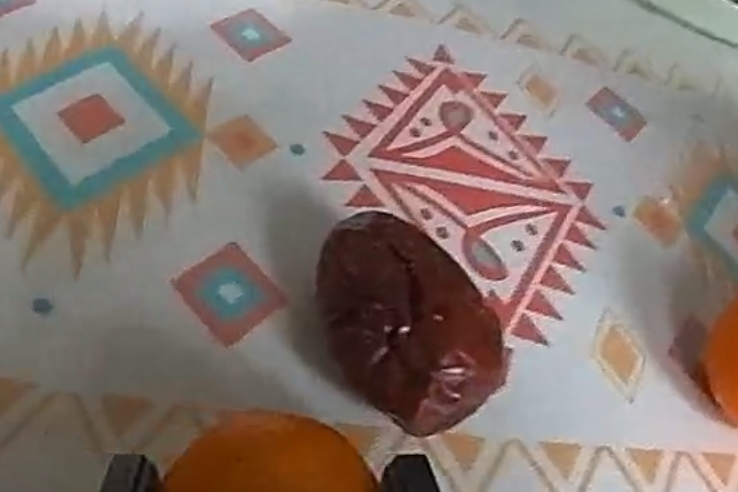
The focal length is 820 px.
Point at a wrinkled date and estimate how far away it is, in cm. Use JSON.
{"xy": [412, 332], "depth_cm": 13.2}
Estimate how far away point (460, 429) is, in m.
0.148
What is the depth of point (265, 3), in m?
0.225
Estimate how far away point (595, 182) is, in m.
0.205
